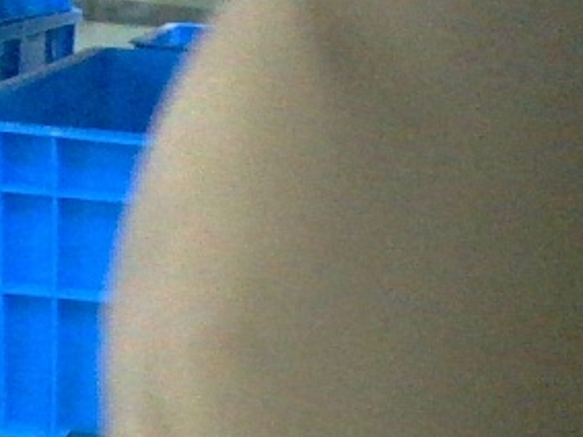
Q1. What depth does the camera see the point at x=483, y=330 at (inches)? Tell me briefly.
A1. Close to 2.0 inches.

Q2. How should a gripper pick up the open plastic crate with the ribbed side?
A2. Grip it firmly by its rim and lift it slowly, keeping it level.

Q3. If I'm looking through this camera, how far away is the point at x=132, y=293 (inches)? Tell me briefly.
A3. That's 2.8 inches.

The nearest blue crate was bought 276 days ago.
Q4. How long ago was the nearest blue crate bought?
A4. 276 days ago

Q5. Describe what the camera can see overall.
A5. A smooth, out-of-focus beige shape very close to the camera hides much of the view. Beyond it are blue plastic crates, the nearest of which is open with a ribbed side. The picture is grainy, so it is hard to tell what the beige shape is.

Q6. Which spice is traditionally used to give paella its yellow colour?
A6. Saffron

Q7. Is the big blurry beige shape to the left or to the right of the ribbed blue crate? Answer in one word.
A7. Right

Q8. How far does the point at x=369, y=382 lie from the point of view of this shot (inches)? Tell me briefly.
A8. It's 2.0 inches away.

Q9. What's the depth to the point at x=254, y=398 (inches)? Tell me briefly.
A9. The depth is 2.2 inches.

